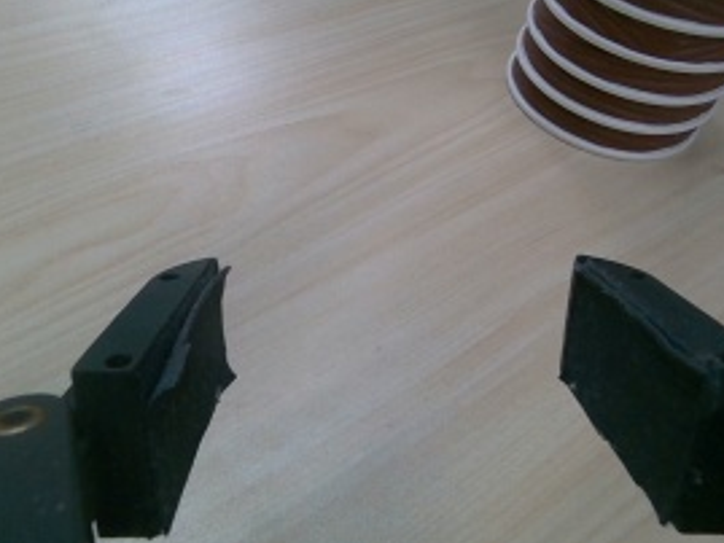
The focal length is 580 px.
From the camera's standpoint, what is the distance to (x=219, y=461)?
152mm

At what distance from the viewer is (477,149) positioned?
0.237m

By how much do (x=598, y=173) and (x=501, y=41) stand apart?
9.3 cm

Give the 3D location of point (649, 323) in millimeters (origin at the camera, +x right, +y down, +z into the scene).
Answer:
(39, 7, 80)

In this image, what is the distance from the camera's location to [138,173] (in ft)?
0.680

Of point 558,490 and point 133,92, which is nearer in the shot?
point 558,490

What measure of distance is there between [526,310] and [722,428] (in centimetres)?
12.4

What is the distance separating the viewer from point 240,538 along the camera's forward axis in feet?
0.465

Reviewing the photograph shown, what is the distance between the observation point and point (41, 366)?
0.160 m

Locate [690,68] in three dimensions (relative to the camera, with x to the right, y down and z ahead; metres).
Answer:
(0.116, -0.072, 0.208)

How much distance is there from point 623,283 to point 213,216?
14.4 cm

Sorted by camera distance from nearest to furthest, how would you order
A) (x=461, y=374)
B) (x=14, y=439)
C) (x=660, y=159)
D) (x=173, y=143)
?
(x=14, y=439), (x=461, y=374), (x=173, y=143), (x=660, y=159)

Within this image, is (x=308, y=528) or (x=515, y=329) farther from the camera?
(x=515, y=329)

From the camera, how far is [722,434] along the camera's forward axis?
0.070 meters

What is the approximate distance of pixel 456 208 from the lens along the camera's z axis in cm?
21.6

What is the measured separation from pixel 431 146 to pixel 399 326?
8.7cm

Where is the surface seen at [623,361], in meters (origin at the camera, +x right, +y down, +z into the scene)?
(0.038, 0.013, 0.086)

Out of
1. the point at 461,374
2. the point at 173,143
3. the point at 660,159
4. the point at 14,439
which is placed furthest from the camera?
the point at 660,159

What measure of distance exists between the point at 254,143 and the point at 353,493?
135mm

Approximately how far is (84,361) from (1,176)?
16.7cm

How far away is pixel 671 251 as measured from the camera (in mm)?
217

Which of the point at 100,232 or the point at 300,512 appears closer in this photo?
the point at 300,512

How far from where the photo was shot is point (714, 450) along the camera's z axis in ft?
0.234
